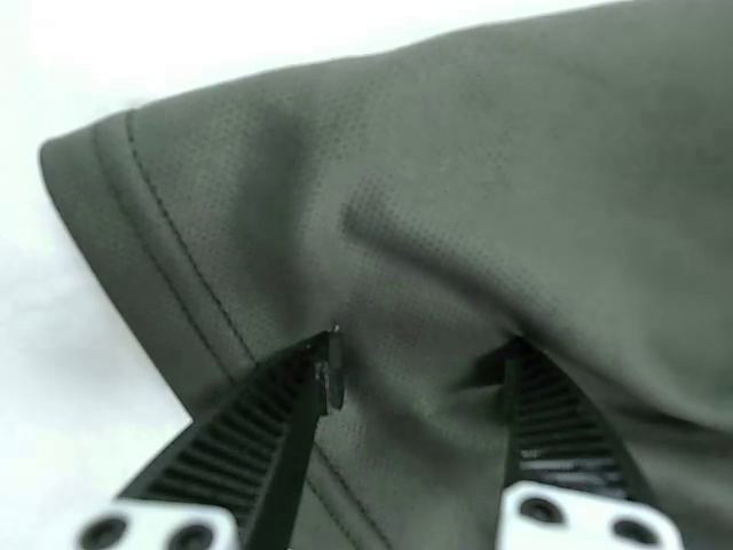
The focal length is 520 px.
the point at column 55, row 256 camera distance:
4.7 inches
the point at column 298, row 40 camera depth:
4.3 inches
camera range to the point at column 223, row 16:
4.1 inches
viewer distance to the point at column 103, row 446:
5.4 inches
